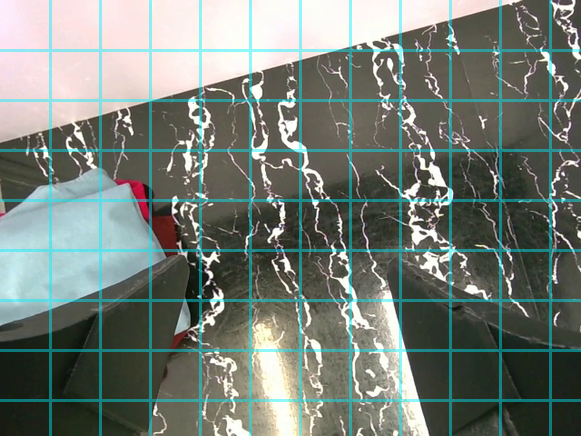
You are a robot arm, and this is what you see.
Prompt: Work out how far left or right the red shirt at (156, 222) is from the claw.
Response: Left by 16 cm

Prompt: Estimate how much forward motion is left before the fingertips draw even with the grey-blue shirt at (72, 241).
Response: 12 cm

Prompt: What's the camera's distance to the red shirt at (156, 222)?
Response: 41 cm

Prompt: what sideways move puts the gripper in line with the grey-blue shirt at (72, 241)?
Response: Left by 21 cm

